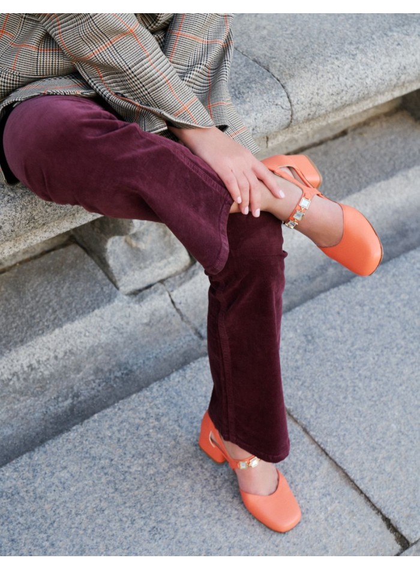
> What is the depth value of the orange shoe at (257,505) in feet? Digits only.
6.3
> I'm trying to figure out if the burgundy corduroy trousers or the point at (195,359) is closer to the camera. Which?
burgundy corduroy trousers
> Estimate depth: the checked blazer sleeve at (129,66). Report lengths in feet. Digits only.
5.7
